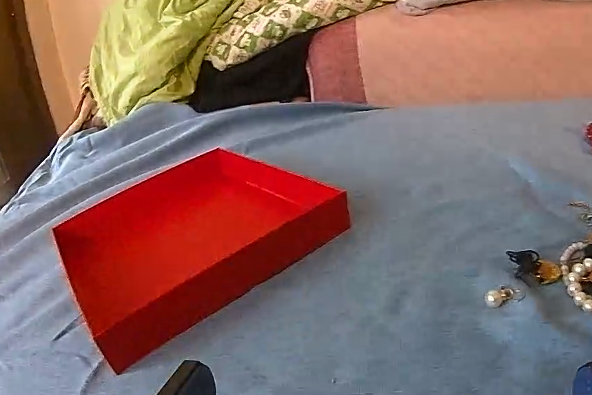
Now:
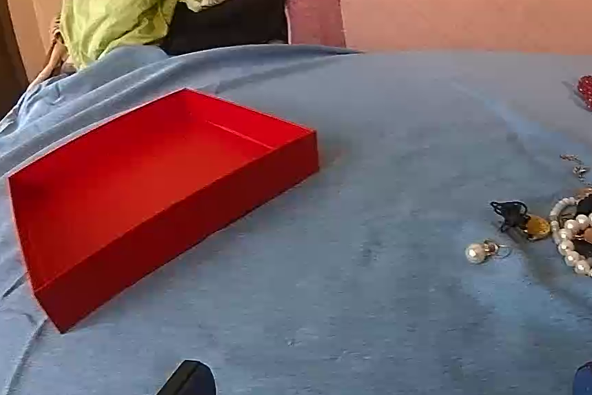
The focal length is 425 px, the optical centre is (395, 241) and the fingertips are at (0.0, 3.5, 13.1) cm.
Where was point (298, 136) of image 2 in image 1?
[329, 197]
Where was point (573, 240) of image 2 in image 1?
[581, 282]
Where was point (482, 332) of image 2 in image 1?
[499, 367]
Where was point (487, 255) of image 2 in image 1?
[503, 300]
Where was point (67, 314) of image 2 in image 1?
[122, 357]
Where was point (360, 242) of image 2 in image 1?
[389, 293]
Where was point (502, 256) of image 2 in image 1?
[517, 300]
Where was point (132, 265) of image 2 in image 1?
[182, 314]
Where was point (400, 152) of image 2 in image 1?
[422, 208]
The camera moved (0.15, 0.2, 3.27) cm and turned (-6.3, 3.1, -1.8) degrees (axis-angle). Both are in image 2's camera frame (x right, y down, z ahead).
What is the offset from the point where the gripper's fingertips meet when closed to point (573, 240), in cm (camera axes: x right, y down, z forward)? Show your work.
In image 1: (581, 282)
Lens distortion: too large to triangulate
Depth ≈ 24.6 cm
Right of the camera ≈ 11.0 cm
Down from the camera ≈ -0.1 cm
From the fingertips = (right, down, depth) - fingertips = (11.0, -0.1, 24.6) - (0.0, 3.5, 13.1) = (11.0, -3.6, 11.5) cm
Would closing now pinch that exact spot? no
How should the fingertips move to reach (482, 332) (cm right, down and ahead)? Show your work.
In image 1: (499, 367)
Lens distortion: too large to triangulate
Depth ≈ 20.5 cm
Right of the camera ≈ 4.3 cm
Down from the camera ≈ 4.5 cm
From the fingertips = (right, down, depth) - fingertips = (4.3, 4.5, 20.5) - (0.0, 3.5, 13.1) = (4.3, 1.0, 7.4) cm
Would closing now pinch that exact spot? no
